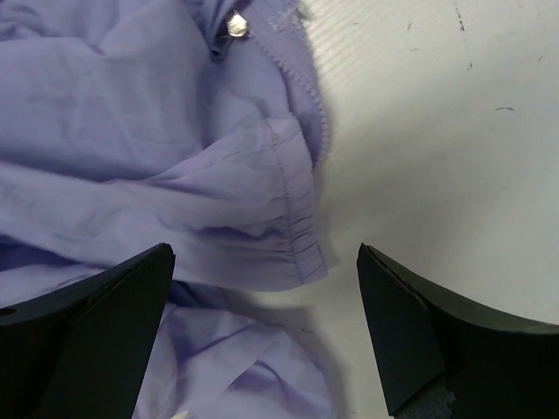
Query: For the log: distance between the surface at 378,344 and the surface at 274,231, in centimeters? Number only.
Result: 8.1
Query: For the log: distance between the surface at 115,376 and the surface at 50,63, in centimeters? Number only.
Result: 11.6
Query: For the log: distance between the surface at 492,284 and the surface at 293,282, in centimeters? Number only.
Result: 12.1
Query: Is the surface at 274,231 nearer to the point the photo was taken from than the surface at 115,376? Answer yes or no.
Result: No
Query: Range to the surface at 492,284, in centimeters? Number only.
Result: 20.7
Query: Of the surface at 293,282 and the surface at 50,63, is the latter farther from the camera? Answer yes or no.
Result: No
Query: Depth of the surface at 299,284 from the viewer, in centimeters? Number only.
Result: 20.2
